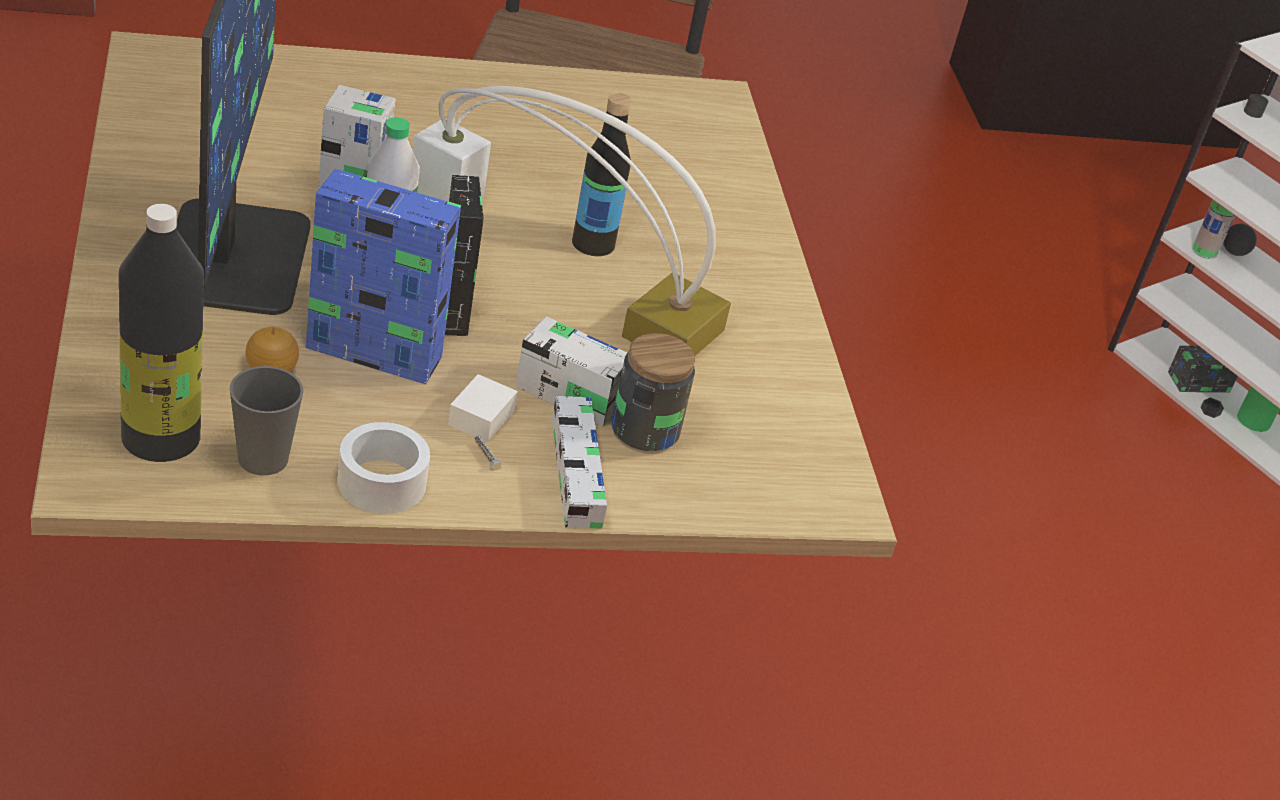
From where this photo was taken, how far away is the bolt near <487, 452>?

2.18 m

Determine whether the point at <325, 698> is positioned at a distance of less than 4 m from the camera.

Yes

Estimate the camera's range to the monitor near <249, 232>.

2.43 m

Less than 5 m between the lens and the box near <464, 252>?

Yes

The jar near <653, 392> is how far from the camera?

2.18 m

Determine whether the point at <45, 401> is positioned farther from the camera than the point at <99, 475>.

Yes

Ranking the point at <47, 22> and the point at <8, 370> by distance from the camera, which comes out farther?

The point at <47, 22>

